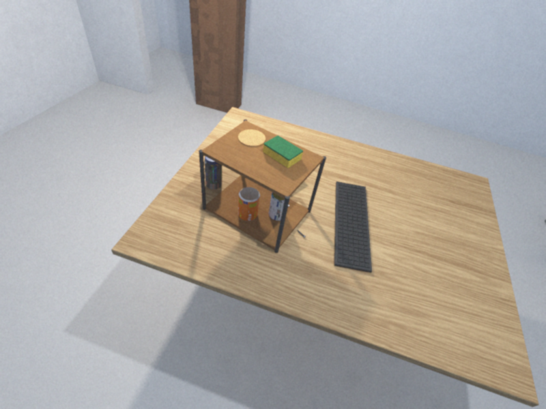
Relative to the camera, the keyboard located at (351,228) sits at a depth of 1.2 m.
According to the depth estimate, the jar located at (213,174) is 1.3 m from the camera.
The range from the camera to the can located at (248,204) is 1.1 m.
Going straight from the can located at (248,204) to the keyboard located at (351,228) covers 0.4 m.
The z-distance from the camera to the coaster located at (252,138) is 1.1 m.
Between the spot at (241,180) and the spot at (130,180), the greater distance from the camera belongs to the spot at (130,180).
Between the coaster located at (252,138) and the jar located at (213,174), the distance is 0.2 m.
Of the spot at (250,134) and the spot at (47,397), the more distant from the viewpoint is the spot at (47,397).
